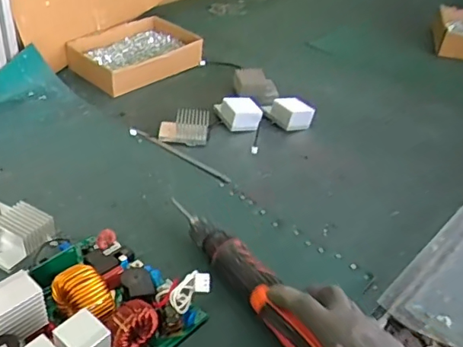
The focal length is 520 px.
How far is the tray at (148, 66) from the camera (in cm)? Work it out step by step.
Edge pixels: (76, 73), (197, 34)
Physical size ≈ 23.2 cm
Size in the image = √((197 - 76)² + (73 - 34)²) = 127 px
Distance from the camera = focal length · physical size / size in the image = 520 · 23.2 / 127 = 95.0 cm
